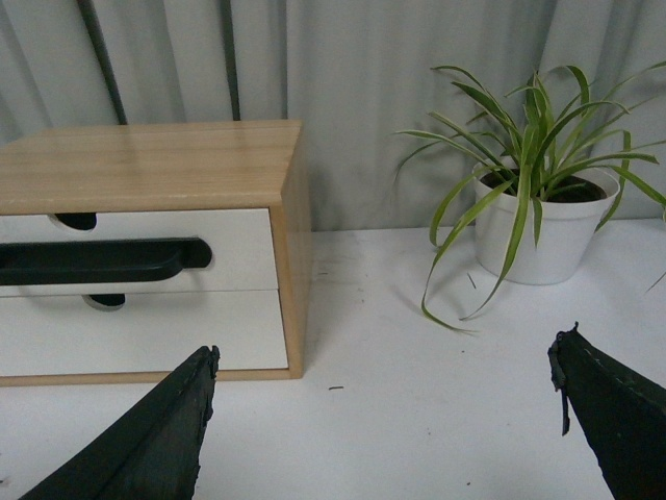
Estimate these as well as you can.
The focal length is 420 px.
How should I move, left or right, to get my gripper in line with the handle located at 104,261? Left
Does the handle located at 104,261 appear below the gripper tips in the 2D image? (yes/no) No
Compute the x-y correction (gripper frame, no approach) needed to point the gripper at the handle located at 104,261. 19.0 centimetres left, then 9.9 centimetres down
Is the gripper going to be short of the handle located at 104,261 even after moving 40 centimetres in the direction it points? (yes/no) No
